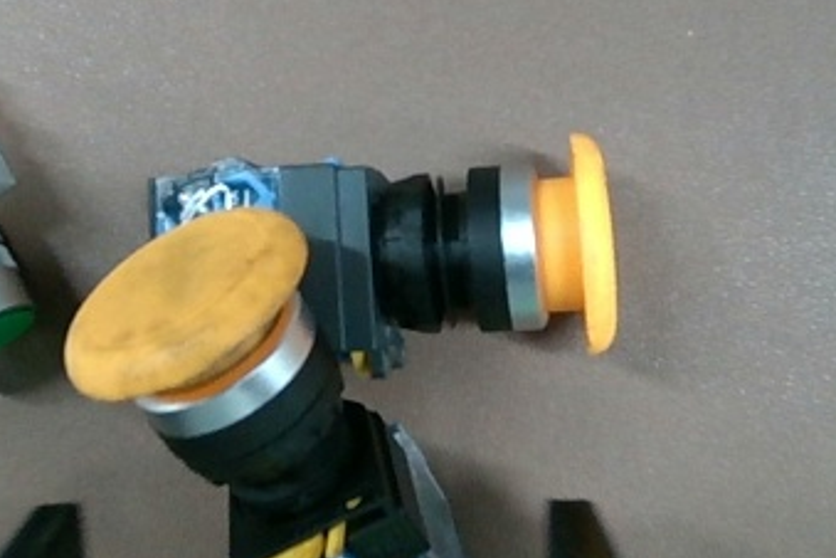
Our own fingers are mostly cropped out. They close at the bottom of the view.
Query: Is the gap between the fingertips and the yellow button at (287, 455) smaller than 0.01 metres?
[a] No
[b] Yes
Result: a
